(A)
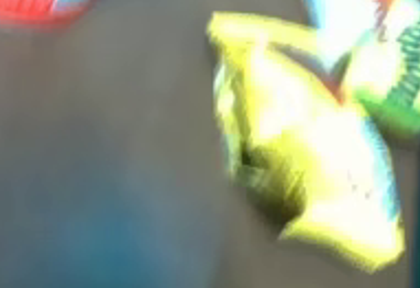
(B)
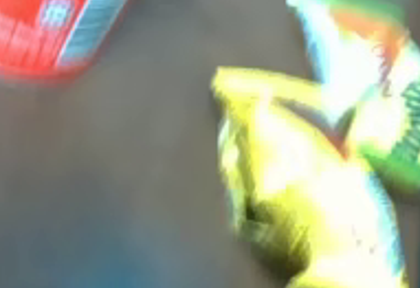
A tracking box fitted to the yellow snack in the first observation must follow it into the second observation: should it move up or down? Down.
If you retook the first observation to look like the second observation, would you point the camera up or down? Up.
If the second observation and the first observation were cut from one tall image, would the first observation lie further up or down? Down.
